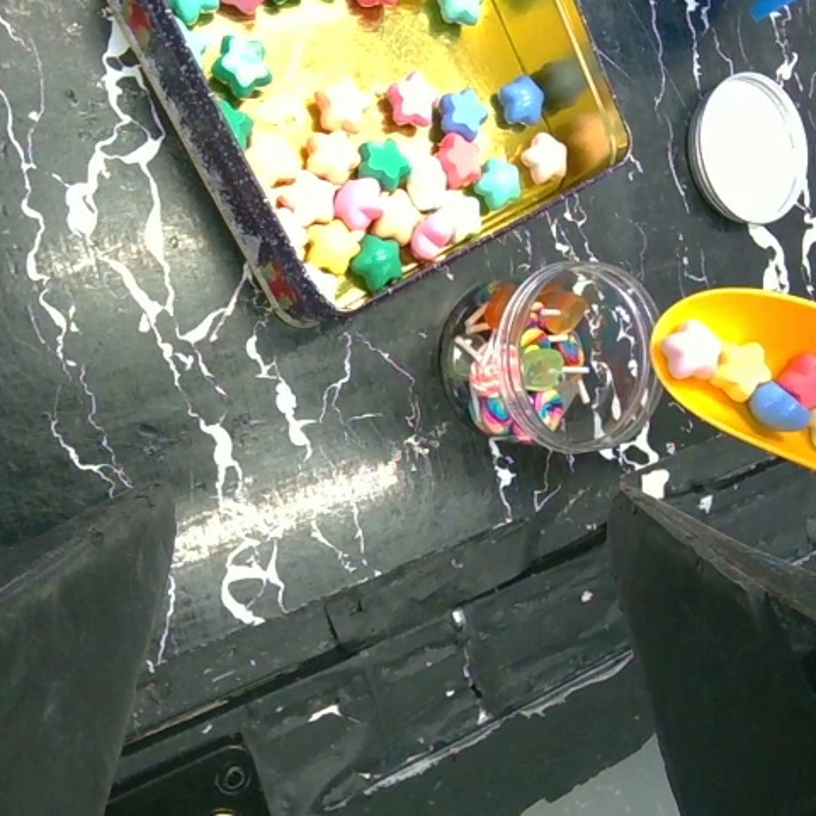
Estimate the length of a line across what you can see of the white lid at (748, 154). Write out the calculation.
Physical span ≈ 8.7 cm
Edge pixels: (748, 73), (748, 221)
Span in the image = 221 - 73 = 148 px
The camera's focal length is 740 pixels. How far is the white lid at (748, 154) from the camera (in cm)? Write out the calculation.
Depth = focal length * physical span / span in the image = 740 * 8.7 / 148 = 43.5 cm
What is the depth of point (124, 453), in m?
0.296
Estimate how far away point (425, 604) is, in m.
0.359
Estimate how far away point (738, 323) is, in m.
0.288
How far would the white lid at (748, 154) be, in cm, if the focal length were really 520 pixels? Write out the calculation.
Depth = focal length * physical span / span in the image = 520 * 8.7 / 148 = 30.6 cm
